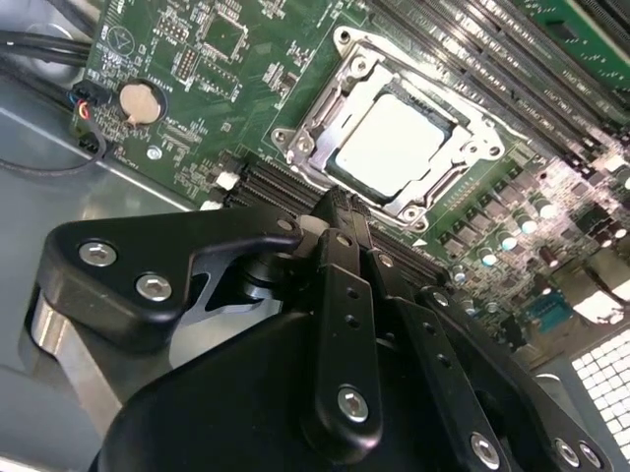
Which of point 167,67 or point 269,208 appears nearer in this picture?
point 269,208

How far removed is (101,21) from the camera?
0.175 m

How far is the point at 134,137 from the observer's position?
0.206 m

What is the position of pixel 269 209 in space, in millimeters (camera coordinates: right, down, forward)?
(-13, -7, 114)

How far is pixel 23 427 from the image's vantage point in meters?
0.109

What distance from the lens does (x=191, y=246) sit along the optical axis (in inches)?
3.32

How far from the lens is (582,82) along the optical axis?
0.572 ft

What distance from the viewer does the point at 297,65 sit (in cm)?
18.0

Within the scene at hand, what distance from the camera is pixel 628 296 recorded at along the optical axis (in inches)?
8.26

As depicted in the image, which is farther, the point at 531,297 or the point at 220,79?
the point at 531,297

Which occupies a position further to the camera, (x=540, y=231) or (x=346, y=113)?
(x=540, y=231)

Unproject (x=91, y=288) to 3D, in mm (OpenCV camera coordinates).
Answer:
(-37, 9, 64)

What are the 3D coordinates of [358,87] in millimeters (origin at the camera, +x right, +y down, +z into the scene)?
(21, -67, 177)

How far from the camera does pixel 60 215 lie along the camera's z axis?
0.172 meters

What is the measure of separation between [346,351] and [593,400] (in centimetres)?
21.2

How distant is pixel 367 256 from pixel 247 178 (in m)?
0.106

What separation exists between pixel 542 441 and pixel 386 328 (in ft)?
0.129

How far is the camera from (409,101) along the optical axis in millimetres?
182

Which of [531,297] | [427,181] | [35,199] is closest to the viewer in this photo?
[35,199]

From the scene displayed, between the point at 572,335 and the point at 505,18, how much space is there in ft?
0.610

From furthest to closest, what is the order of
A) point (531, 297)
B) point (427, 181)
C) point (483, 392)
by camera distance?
point (531, 297) > point (427, 181) > point (483, 392)

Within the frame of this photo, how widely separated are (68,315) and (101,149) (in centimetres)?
15.1

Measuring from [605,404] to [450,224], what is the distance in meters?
0.123
